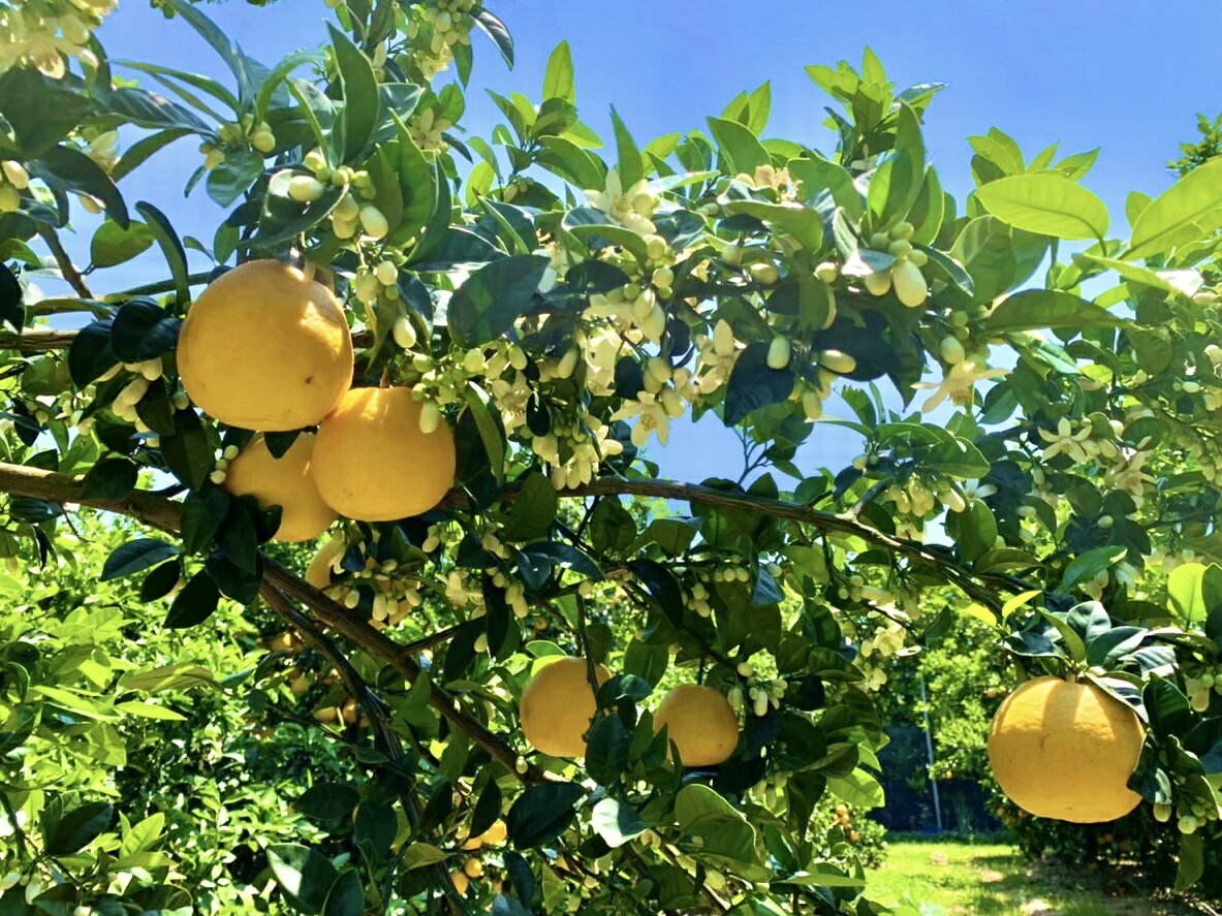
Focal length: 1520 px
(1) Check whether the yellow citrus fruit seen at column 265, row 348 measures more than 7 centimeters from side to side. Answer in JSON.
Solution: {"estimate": true}
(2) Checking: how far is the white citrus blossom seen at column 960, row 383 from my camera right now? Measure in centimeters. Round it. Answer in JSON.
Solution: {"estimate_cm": 96}
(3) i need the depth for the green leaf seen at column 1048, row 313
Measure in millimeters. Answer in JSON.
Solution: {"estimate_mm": 925}
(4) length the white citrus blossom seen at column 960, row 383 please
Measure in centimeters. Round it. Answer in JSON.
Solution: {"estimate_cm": 6}
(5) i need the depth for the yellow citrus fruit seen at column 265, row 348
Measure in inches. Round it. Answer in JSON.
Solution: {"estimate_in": 37}
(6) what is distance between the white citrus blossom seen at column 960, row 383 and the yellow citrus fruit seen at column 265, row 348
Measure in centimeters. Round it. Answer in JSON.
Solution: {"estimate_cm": 43}
